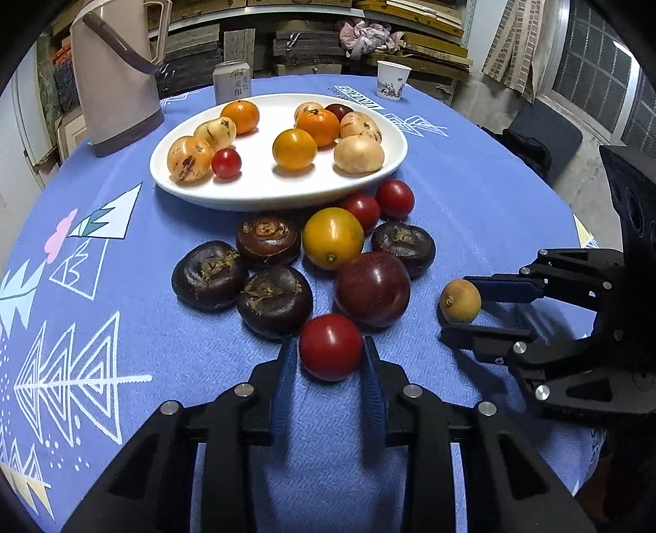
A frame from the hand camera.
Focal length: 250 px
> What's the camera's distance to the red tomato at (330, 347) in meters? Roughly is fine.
0.11 metres
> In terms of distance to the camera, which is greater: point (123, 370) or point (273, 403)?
point (123, 370)
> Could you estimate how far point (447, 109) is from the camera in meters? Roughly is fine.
0.44 metres
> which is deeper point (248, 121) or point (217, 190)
point (248, 121)
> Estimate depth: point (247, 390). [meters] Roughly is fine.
0.08 metres
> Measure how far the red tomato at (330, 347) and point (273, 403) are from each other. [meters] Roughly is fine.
0.04 metres
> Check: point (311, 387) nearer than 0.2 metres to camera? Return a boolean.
true
